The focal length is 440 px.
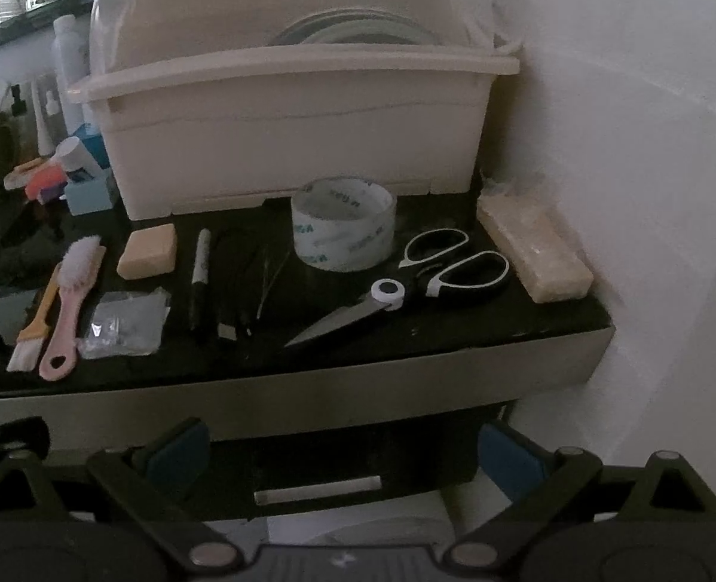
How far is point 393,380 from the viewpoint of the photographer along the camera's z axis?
28.9 cm

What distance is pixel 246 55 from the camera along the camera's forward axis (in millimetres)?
312

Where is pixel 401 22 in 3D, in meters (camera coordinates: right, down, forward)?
(0.039, -0.234, 0.336)

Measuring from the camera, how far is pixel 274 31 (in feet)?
1.168

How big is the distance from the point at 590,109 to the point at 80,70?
63.3cm

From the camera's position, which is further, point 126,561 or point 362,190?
point 362,190

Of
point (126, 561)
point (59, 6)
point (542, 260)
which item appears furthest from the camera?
point (59, 6)

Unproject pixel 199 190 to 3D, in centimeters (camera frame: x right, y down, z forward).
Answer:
(-15.1, -9.8, 40.3)

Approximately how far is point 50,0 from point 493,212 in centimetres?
67.8

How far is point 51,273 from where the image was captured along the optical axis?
342mm

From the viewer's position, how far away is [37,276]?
33.9cm

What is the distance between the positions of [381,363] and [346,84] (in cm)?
23.9

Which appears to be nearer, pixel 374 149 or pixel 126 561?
pixel 126 561

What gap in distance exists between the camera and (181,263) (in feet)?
1.138

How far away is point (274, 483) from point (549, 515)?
44.3 centimetres

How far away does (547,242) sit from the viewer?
348 mm

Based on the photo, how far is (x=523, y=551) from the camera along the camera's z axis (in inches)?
2.12

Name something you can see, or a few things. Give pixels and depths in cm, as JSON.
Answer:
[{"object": "dark bench", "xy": [408, 394], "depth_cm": 30.2}]
